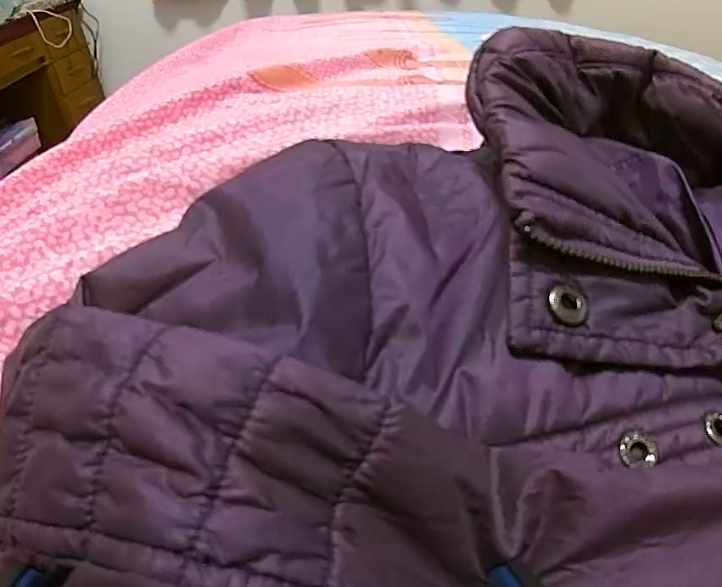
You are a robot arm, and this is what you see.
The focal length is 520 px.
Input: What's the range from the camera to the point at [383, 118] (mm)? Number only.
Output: 336
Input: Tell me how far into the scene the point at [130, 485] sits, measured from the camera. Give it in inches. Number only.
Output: 3.5
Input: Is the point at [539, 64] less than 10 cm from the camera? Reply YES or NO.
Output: NO.
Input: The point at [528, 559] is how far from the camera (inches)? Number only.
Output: 4.2
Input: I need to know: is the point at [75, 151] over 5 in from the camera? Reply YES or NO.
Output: YES.
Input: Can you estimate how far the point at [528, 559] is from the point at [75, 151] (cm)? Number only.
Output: 37.0
